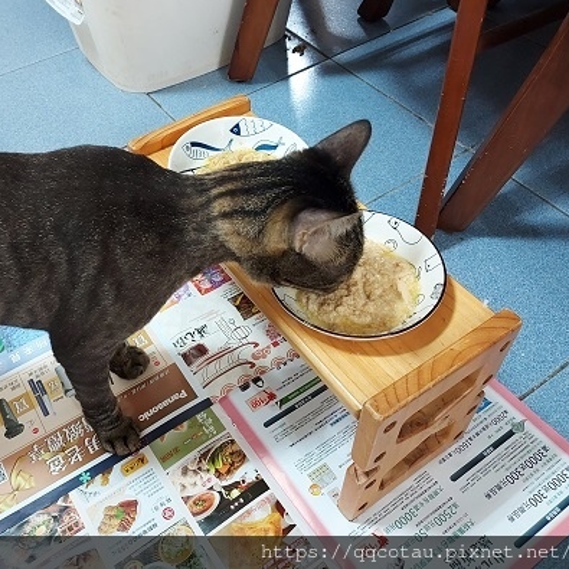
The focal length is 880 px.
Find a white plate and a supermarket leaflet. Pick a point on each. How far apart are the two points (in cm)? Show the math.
White plate: pixel (404, 249), depth: about 75.3 cm
Supermarket leaflet: pixel (43, 412), depth: about 81.1 cm
Difference in the image plane: about 35.4 cm
Depth difference = 81.1 - 75.3 = 5.8 cm
Total distance = sqrt(difference in the image plane^2 + depth difference^2) = sqrt(35.4^2 + 5.8^2) = 35.9 cm
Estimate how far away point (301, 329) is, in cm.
71.0
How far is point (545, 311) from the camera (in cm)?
86.9
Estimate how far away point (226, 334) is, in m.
0.85
